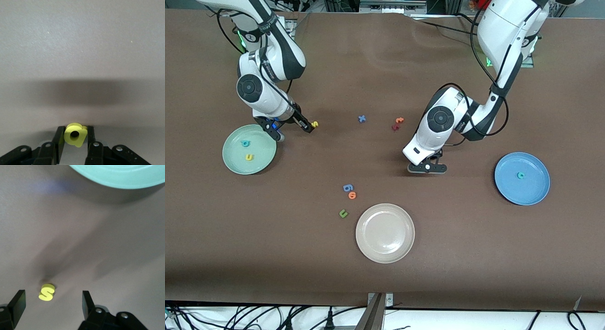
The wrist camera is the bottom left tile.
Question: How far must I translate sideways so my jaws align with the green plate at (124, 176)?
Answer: 0.074 meters right or so.

